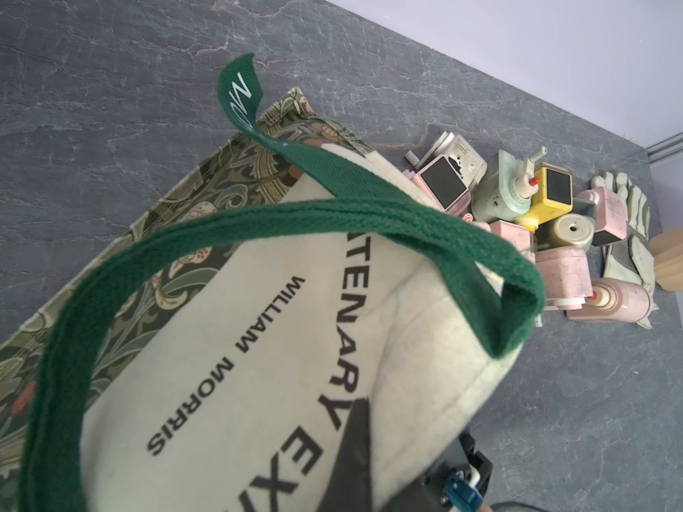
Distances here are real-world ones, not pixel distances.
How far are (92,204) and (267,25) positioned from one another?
0.906 feet

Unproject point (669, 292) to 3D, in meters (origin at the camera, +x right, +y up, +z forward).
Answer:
(0.681, -0.072, 0.534)

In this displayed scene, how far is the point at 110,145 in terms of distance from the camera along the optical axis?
0.958 feet

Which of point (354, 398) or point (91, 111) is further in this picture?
point (91, 111)

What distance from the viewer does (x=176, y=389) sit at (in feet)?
0.397

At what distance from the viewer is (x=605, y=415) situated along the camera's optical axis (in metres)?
0.419

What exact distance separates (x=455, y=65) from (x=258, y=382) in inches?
20.97

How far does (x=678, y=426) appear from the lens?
1.539 ft

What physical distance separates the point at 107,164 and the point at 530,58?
0.607 metres

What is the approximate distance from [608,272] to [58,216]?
749mm

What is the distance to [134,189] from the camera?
291 mm

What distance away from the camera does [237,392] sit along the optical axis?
112mm

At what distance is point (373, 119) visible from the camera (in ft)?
1.269

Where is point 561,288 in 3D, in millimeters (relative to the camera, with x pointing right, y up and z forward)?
(281, -39, 341)

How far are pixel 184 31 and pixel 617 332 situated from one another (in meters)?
0.763

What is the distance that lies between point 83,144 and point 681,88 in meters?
0.922

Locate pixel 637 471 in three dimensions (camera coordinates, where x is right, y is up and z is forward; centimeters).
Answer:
(47.4, -32.3, 41.9)

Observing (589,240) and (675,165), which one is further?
(675,165)

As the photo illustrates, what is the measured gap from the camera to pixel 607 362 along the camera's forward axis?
1.446 ft

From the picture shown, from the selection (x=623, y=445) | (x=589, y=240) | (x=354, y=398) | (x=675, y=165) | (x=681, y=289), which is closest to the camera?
(x=354, y=398)

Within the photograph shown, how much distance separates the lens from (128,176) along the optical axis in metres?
0.292

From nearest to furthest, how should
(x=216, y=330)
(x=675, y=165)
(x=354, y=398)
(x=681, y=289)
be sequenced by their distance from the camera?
(x=354, y=398)
(x=216, y=330)
(x=681, y=289)
(x=675, y=165)

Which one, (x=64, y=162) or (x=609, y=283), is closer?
(x=64, y=162)
